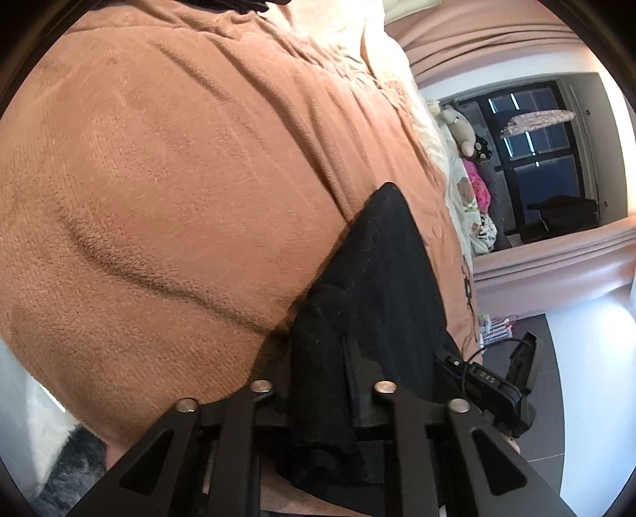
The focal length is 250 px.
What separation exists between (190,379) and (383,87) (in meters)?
0.81

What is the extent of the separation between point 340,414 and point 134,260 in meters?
0.09

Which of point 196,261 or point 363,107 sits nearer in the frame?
point 196,261

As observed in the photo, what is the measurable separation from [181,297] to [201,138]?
0.08 meters

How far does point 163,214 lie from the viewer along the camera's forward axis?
8.0cm

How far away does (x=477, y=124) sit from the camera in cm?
162.5

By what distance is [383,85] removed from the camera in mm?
585

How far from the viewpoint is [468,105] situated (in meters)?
1.56

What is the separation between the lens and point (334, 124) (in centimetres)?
23.4

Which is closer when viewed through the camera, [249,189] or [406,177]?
[249,189]

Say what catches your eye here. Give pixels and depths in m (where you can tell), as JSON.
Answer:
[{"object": "brown blanket", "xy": [178, 179], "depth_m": 0.088}, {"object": "pants", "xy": [382, 270]}]

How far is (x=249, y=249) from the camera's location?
11.5 centimetres

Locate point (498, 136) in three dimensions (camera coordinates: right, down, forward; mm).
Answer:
(1715, -1310, 1574)

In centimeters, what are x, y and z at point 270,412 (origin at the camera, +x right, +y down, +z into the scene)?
(-1.6, 4.5, 6.7)

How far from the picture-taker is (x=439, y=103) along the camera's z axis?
4.002 feet

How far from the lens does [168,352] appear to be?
70 millimetres

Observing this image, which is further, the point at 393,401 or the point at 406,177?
the point at 406,177

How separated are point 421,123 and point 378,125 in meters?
0.53
